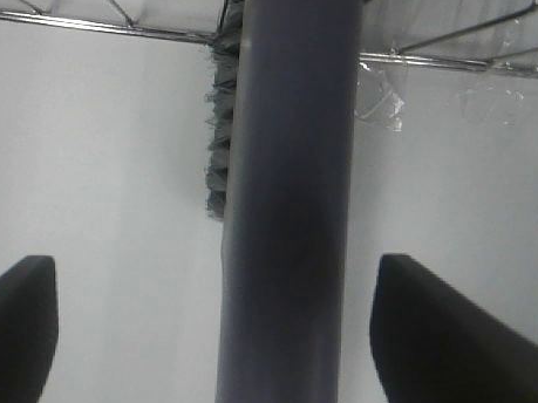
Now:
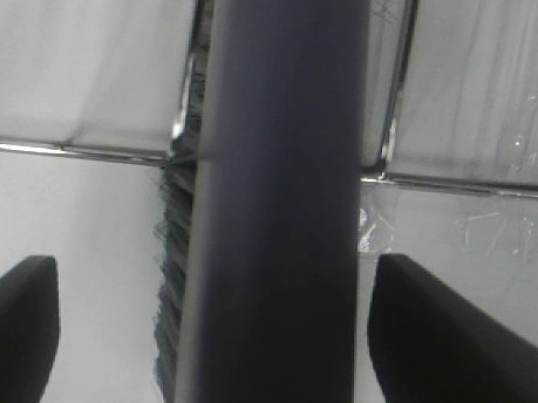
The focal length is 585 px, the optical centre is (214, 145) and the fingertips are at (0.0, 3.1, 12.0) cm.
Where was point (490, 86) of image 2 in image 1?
out of view
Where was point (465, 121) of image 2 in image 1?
[468, 6]
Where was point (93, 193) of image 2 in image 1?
[156, 68]
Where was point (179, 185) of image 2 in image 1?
[224, 63]
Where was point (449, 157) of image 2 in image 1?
[453, 38]
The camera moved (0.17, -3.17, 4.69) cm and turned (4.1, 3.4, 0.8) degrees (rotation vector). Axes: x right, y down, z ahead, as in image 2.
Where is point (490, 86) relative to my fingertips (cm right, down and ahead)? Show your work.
Match in image 1: out of view, so can't triangulate
Depth ≈ 20.7 cm
Right of the camera = (x − centre x) × depth ÷ focal length = (490 − 214) × 20.7 ÷ 585 = 9.8 cm
Down from the camera = (y − centre y) × depth ÷ focal length = (86 − 145) × 20.7 ÷ 585 = -2.1 cm
From the fingertips = (right, down, depth) − fingertips = (9.8, -2.1, 20.7) − (0.0, 3.1, 12.0) = (9.8, -5.2, 8.7) cm
Is that point where the fingertips would close? no
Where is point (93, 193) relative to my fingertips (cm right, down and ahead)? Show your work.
Match in image 1: (156, 68)
Lens distortion: small
Corrected for the turn = (156, 68) rotated by (-4.1, -3.4, -0.8) degrees = (120, 111)
Parallax in y = 111 − 193 = -82 px
Pixels from centre = 111 − 145 = -34 px
Depth = (focal length × move down − pixels from centre × move ahead) ÷ parallax = (585 × (-3.17) − (-34) × 4.69) ÷ (-82) = (-1854.45 − (-159.46)) ÷ (-82) = -1694.99 ÷ (-82) = 20.7 cm
Right of the camera = (x − centre x) × depth ÷ focal length = (93 − 214) × 20.7 ÷ 585 = -4.3 cm
Down from the camera = (y − centre y) × depth ÷ focal length = (193 − 145) × 20.7 ÷ 585 = 1.7 cm
From the fingertips = (right, down, depth) − fingertips = (-4.3, 1.7, 20.7) − (0.0, 3.1, 12.0) = (-4.3, -1.4, 8.7) cm
Is that point where the fingertips would close? no
